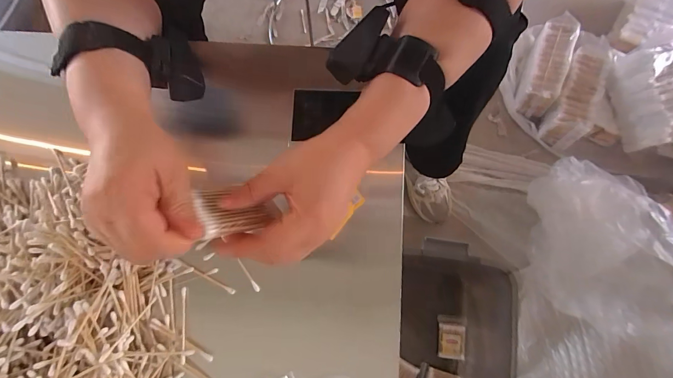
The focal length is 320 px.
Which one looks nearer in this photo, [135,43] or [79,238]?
[135,43]

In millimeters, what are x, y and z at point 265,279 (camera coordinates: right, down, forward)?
(-74, 94, 336)

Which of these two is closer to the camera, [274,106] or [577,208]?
[274,106]

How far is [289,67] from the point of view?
0.39m

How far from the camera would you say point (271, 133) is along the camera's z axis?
401 mm

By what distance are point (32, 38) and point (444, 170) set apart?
0.70 m

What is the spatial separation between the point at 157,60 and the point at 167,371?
0.962 feet

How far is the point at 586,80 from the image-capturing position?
742 millimetres

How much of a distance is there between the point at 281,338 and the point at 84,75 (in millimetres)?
289

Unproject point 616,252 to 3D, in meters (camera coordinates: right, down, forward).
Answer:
(0.492, 0.112, 0.568)

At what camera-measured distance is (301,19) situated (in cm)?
88.2

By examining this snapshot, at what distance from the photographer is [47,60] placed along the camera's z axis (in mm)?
498

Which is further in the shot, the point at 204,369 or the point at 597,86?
the point at 597,86

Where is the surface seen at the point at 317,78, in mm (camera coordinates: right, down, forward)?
(-23, -134, 389)

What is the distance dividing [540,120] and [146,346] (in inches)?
36.54

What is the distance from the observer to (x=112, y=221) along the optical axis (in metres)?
0.21

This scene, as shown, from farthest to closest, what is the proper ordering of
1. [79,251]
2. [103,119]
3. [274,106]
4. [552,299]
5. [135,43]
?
[552,299] > [274,106] > [79,251] > [135,43] > [103,119]

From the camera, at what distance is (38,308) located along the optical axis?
0.924 feet

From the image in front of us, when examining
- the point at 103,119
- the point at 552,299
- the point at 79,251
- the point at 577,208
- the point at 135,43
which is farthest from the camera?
the point at 552,299

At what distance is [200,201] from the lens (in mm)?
259

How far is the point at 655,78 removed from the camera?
653mm

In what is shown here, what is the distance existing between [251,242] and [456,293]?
0.67 metres

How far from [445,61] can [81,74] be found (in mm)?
294
